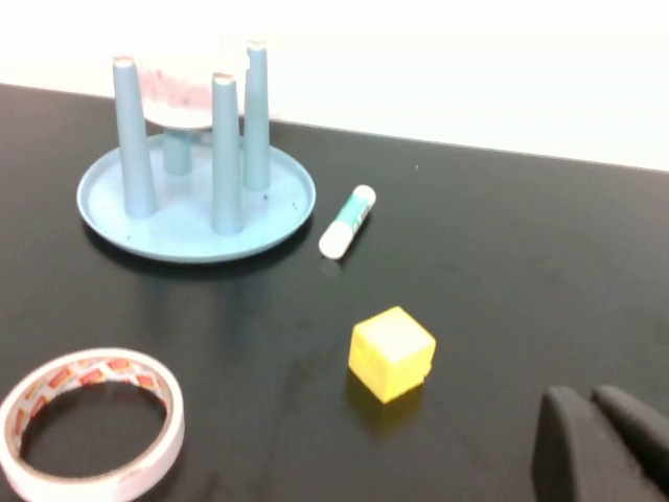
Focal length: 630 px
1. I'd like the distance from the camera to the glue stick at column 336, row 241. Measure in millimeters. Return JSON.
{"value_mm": 485}
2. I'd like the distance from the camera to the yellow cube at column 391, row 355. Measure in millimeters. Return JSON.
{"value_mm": 363}
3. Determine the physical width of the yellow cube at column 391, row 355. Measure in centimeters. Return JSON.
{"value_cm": 4.8}
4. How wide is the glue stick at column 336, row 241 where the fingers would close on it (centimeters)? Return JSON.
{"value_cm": 2.0}
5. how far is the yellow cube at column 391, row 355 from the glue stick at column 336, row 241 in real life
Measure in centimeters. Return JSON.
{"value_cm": 14.3}
